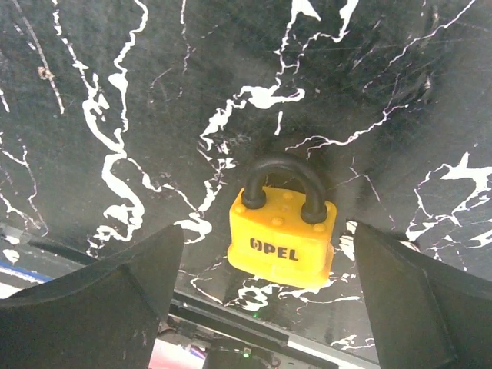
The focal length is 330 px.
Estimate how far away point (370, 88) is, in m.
0.109
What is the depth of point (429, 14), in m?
0.090
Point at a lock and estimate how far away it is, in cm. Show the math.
Location: (282, 219)
Edge pixels: (231, 208), (333, 228)
Size in pixels = sqrt((333 - 231)**2 + (228 - 208)**2) = 104 px
Physical size ~ 4.4 cm
Depth = focal length * physical size / size in pixels = 330 * 4.4 / 104 = 14.0 cm
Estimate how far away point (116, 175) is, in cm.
17.2
